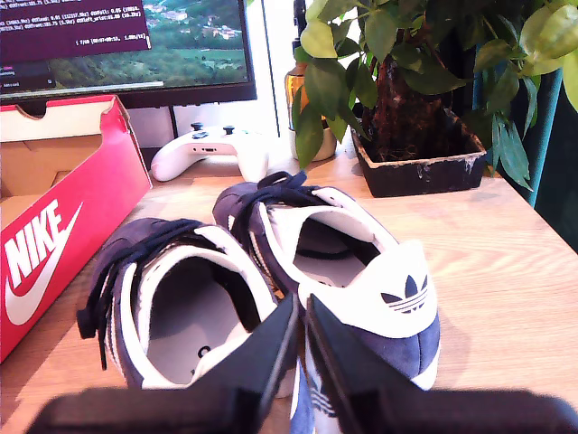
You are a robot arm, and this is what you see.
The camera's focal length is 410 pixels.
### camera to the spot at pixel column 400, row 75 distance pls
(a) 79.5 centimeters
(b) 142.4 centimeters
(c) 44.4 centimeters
(c)

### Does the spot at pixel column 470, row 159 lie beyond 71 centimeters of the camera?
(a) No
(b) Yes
(a)

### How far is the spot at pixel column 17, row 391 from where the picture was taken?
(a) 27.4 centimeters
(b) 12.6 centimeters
(a)

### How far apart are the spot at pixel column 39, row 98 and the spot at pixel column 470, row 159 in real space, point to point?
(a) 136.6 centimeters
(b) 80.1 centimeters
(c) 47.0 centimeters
(c)

